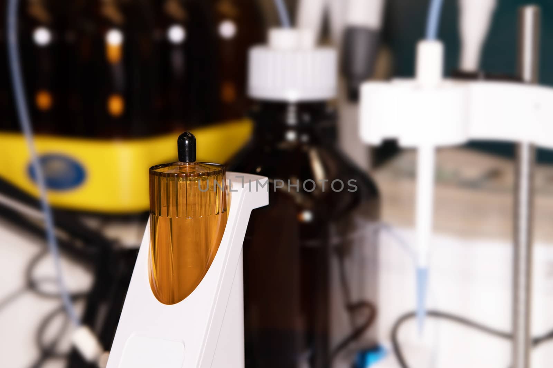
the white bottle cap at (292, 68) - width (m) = 0.053
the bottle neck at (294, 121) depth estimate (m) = 0.506
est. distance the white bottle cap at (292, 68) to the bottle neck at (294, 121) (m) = 0.034
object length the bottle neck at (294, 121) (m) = 0.049
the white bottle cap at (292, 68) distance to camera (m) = 0.491
